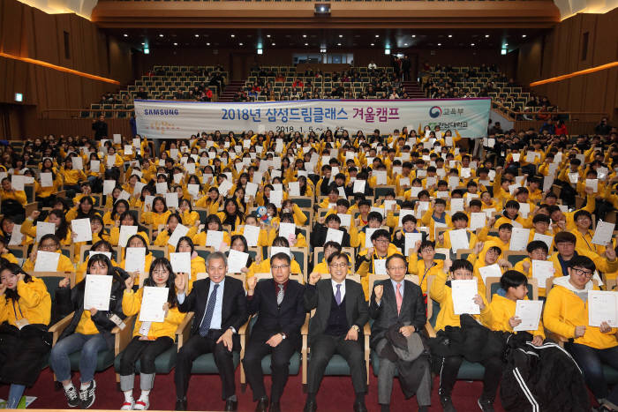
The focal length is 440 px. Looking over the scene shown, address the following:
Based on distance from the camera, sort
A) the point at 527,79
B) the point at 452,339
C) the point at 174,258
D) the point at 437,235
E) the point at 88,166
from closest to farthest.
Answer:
1. the point at 452,339
2. the point at 174,258
3. the point at 437,235
4. the point at 88,166
5. the point at 527,79

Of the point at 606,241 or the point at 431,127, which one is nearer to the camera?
the point at 606,241

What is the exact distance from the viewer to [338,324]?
3818mm

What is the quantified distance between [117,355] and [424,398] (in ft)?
8.10

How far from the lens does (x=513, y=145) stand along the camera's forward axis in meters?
11.4

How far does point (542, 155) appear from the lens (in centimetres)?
1009

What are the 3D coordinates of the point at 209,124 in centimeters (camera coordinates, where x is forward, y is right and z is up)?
(1327, -301, 246)

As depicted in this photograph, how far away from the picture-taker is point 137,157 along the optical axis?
34.7ft

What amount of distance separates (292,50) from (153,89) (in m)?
7.86

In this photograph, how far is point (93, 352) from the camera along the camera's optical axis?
3.53 metres

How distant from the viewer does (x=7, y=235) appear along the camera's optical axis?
589 centimetres

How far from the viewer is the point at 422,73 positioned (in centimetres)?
2103

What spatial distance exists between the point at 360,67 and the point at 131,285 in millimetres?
20185

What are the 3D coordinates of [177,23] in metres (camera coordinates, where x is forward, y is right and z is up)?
(18.05, -5.44, 7.54)

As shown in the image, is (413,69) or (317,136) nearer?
(317,136)

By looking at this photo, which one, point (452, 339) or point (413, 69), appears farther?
point (413, 69)

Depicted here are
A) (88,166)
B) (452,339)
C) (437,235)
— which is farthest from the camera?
(88,166)

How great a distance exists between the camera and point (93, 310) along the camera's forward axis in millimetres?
3639

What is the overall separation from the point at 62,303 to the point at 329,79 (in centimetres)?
1759

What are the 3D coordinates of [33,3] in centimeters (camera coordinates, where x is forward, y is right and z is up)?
(1508, -947, 700)

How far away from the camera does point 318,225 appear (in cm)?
609

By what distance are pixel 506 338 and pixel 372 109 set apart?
10.2m

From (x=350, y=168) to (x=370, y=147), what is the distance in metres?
2.34
